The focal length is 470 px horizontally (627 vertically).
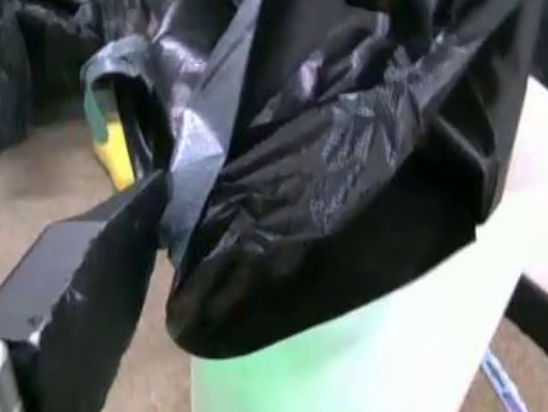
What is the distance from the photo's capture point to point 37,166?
658 millimetres

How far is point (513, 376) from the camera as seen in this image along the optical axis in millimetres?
524

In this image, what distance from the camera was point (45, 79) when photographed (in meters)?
0.644

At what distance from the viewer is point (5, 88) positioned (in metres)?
0.591

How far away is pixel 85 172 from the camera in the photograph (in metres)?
0.667

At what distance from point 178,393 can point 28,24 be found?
1.286 ft

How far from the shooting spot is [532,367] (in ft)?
1.758

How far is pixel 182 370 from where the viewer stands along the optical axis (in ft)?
1.553

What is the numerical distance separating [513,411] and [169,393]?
0.356 m

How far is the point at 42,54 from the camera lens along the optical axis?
0.618 meters

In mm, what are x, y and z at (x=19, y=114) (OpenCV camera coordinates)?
(-309, -85, 602)

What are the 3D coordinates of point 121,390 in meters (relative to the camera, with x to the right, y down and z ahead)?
(-0.137, 0.125, 0.448)
